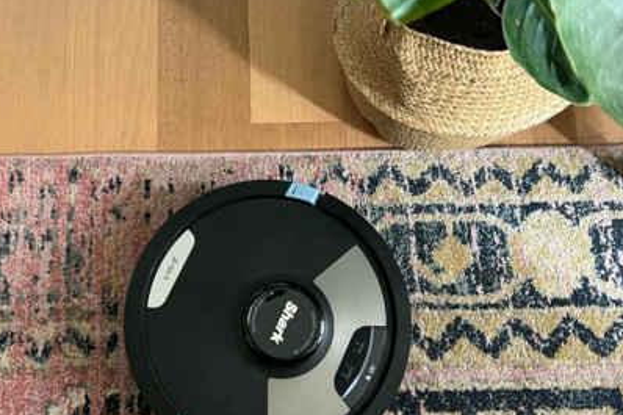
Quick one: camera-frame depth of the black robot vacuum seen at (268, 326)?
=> It's 36 inches away.
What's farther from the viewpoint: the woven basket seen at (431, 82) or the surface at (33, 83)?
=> The more distant is the surface at (33, 83).
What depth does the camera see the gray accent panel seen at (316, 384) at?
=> Roughly 36 inches from the viewpoint.
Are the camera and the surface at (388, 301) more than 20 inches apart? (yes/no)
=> yes
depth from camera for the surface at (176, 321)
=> It's roughly 37 inches from the lens.
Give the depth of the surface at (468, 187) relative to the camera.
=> About 44 inches from the camera.
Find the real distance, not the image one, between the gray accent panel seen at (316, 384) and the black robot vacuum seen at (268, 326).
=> They're about 4 inches apart.
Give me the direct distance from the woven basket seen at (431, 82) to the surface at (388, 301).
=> Estimated: 11 inches.
